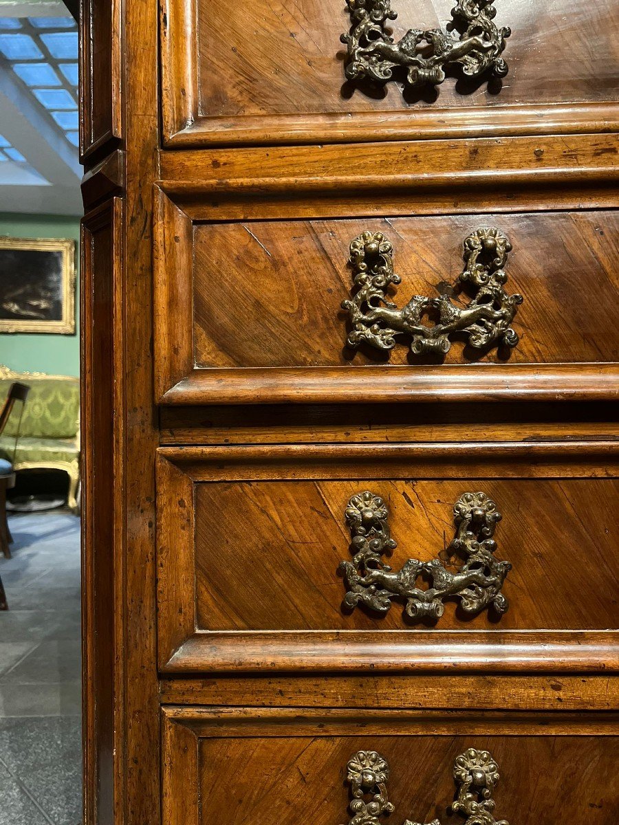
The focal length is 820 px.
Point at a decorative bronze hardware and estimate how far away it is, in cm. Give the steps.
Location: (450, 316)
Endpoints: (342, 302), (521, 296)
Size in the image = √((521 − 342)² + (302 − 296)²) = 179 px
True size ≈ 13.0 cm
Distance = focal length × true size ÷ size in the image = 820 × 13.0 ÷ 179 = 59.6 cm
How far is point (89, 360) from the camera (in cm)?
65.2
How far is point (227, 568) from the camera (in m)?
0.613
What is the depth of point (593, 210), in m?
0.592
